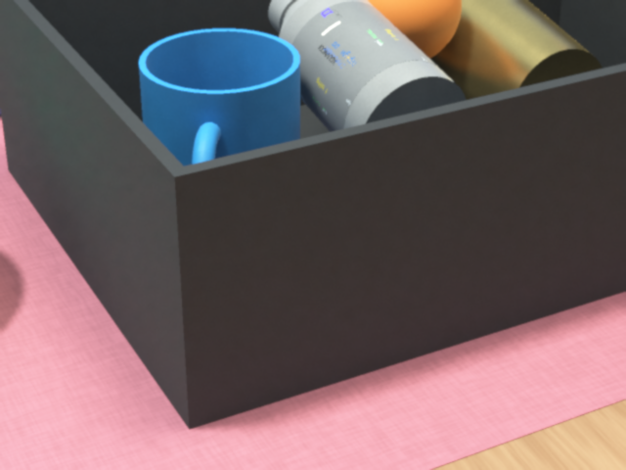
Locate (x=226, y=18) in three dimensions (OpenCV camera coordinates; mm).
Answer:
(-50, -124, 786)

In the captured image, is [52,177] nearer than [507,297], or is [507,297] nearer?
[507,297]

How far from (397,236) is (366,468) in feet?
0.322

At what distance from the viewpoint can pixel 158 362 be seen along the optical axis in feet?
1.940

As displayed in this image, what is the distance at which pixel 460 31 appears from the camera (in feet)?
2.479

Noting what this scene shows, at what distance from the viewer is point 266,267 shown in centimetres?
55.4

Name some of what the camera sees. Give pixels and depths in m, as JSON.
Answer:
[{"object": "bottle", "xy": [358, 63], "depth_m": 0.645}]

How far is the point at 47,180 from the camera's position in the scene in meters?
0.695

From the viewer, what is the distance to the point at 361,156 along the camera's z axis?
0.550m

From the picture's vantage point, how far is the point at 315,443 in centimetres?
56.7

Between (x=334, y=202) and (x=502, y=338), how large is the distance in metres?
0.126

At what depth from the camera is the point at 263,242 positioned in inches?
21.54

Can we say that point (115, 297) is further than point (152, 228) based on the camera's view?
Yes

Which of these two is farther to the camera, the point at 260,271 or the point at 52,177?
the point at 52,177

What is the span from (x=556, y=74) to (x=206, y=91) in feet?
0.687

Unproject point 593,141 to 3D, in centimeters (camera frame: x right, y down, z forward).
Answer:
(12.4, -4.1, 60.8)

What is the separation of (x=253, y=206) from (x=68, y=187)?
6.09 inches

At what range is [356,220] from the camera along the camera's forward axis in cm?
56.5
